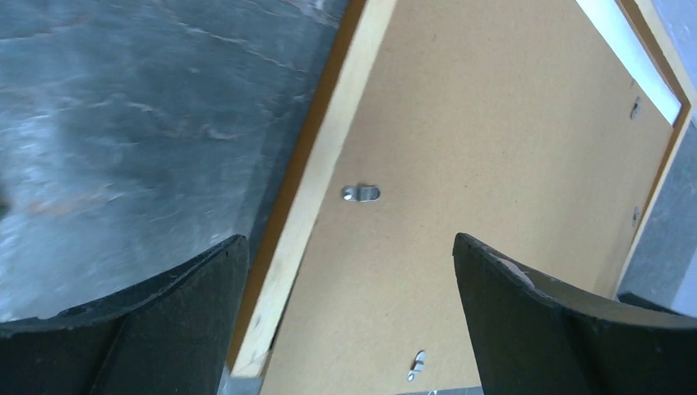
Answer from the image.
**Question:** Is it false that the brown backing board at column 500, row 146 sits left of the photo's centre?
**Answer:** yes

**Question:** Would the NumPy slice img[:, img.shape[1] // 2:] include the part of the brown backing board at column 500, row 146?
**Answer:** yes

